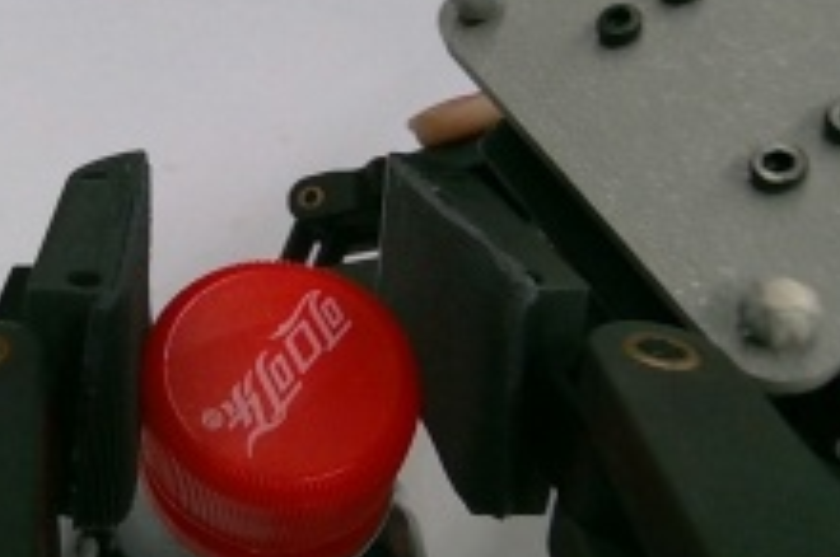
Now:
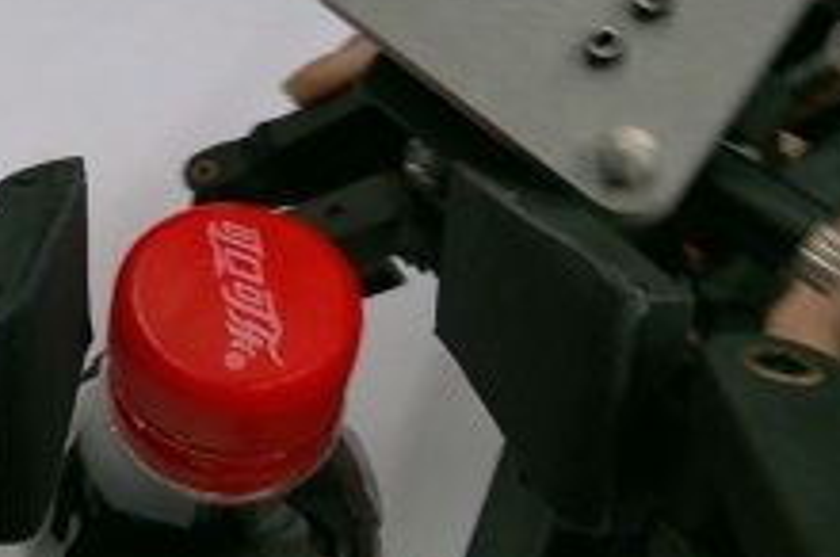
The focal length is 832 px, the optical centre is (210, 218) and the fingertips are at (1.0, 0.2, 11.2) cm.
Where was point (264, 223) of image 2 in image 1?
[337, 293]
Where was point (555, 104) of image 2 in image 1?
[700, 227]
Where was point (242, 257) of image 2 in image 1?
[299, 328]
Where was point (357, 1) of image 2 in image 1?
[487, 60]
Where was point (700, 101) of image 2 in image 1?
out of view
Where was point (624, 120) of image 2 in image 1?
[785, 265]
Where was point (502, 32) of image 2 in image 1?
[652, 126]
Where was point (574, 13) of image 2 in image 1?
[748, 119]
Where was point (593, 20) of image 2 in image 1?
[770, 133]
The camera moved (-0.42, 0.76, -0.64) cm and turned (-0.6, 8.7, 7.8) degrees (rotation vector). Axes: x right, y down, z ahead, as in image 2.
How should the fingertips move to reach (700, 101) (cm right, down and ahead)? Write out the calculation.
Match in image 1: out of view, so can't triangulate
Depth by eye ≈ 12.0 cm
Right of the camera = (x - centre x) · depth / focal length = (700 - 210) · 12.0 / 832 = 7.1 cm
Down from the camera = (y - centre y) · depth / focal length = (101 - 218) · 12.0 / 832 = -1.7 cm
Offset = (right, down, depth) - fingertips = (7.1, -1.7, 12.0) - (1.0, 0.2, 11.2) = (6.1, -1.9, 0.8) cm
Between the fingers? no
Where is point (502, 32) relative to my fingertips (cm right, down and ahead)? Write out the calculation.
Match in image 1: (652, 126)
Lens distortion: small
Corrected for the turn = (652, 126) rotated by (0.6, -8.7, -7.8) degrees = (486, 76)
Shift in y = 76 - 32 = 44 px
Pixels from centre = 76 - 218 = -142 px
Depth = (focal length · move down - pixels from centre · move ahead) / shift = (832 · 0.76 - (-142) · (-0.64)) / 44 = (632.32 - 90.88) / 44 = 541.44 / 44 = 12.3 cm
Right of the camera = (x - centre x) · depth / focal length = (502 - 210) · 12.3 / 832 = 4.3 cm
Down from the camera = (y - centre y) · depth / focal length = (32 - 218) · 12.3 / 832 = -2.7 cm
Offset = (right, down, depth) - fingertips = (4.3, -2.7, 12.3) - (1.0, 0.2, 11.2) = (3.3, -2.9, 1.1) cm
Between the fingers? no
